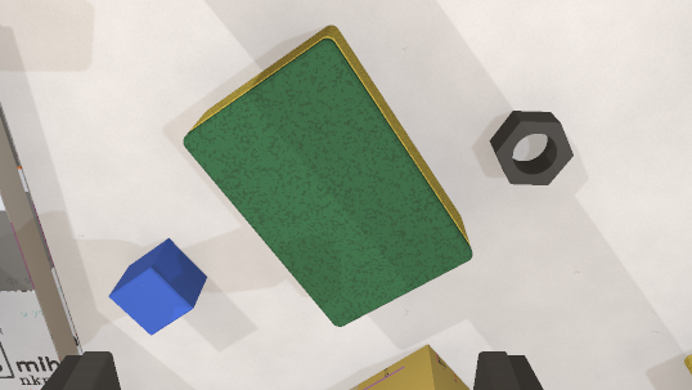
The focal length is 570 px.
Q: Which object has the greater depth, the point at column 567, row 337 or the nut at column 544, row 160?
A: the point at column 567, row 337
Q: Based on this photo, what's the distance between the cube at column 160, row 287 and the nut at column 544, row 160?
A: 16.5 centimetres
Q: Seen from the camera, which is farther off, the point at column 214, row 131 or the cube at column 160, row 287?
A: the cube at column 160, row 287
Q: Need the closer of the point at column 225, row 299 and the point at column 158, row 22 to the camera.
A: the point at column 158, row 22
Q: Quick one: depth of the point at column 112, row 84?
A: 22.7 centimetres
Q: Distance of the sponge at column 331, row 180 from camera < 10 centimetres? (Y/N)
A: N
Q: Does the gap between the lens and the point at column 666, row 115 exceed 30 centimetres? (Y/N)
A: N
